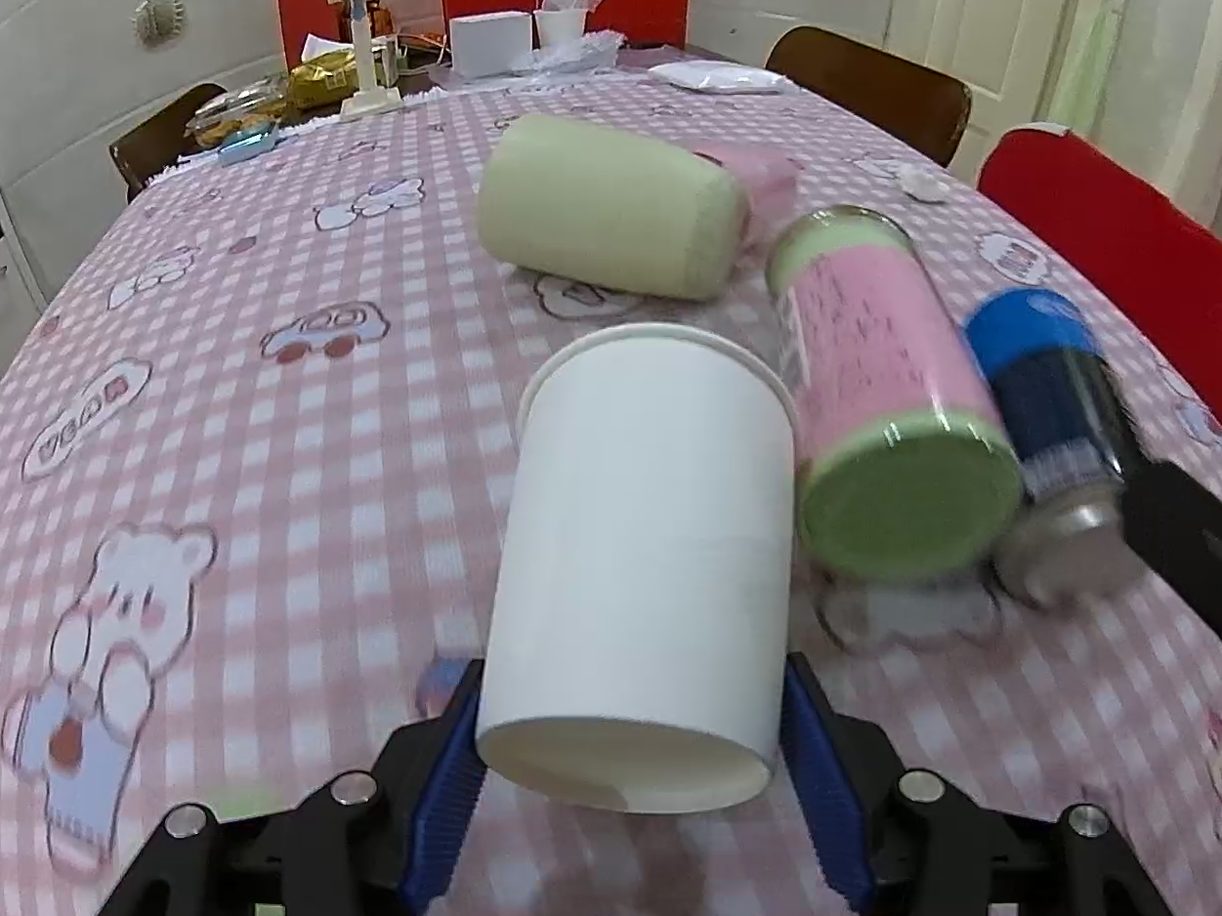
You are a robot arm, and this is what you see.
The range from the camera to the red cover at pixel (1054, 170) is 47 cm.
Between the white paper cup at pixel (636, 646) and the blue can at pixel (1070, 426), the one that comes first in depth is the white paper cup.
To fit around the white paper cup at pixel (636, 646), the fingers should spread 5 cm.
